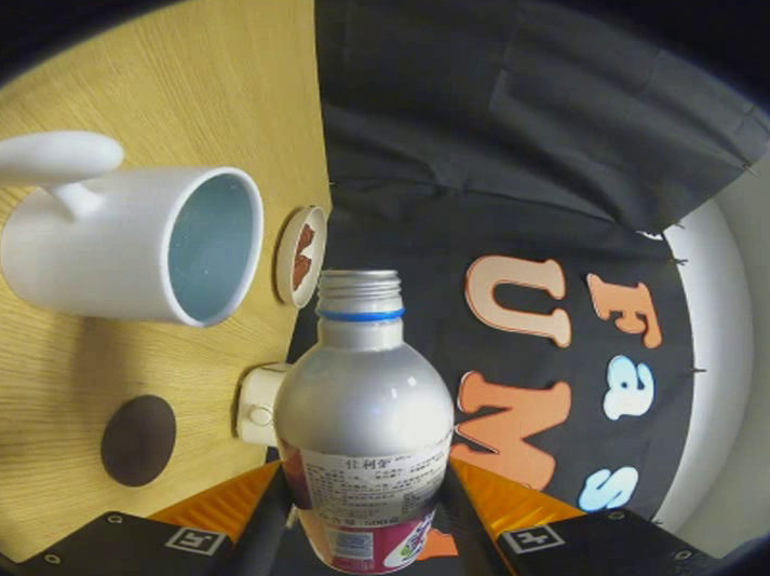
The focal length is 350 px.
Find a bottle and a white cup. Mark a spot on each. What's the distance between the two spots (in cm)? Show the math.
Bottle: at (363, 402), depth ≈ 10.4 cm
White cup: at (161, 214), depth ≈ 8.3 cm
Gap across the image ≈ 8.4 cm
Depth gap = 10.4 − 8.3 = 2.1 cm
Distance = √(gap across the image² + depth gap²) = √(8.4² + 2.1²) = 8.7 cm
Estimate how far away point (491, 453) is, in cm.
80.6
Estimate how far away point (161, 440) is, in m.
0.276
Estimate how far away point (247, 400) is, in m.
0.450
